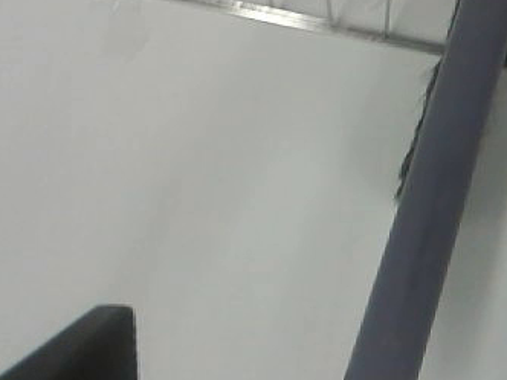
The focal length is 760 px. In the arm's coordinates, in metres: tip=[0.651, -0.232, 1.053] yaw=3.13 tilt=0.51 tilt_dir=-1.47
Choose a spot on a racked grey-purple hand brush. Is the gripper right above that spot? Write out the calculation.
Racked grey-purple hand brush: at (445, 171)
Spot straight below the gripper: (382, 304)
Gap right in the picture ≈ 0.027 m
Gap up in the picture ≈ 0.057 m
Picture right, in the arm's axes = (cos(yaw), sin(yaw)) = (cos(3.13), sin(3.13)) = (-1.000, 0.012)
Picture up, in the arm's axes = (-sin(yaw), cos(yaw)) = (-0.012, -1.000)
Move = gap right * picture right + gap up * picture up = 0.027 * (-1.000, 0.012) + 0.057 * (-0.012, -1.000) = (-0.028, -0.057) m
Target = tip + move = (0.651, -0.232) + (-0.028, -0.057) = (0.623, -0.289) m
Distance to move = sqrt((-0.028)^2 + (-0.057)^2) = 0.064 m
Lined up (within 0.02 m)? 0.064 >= 0.02, so no
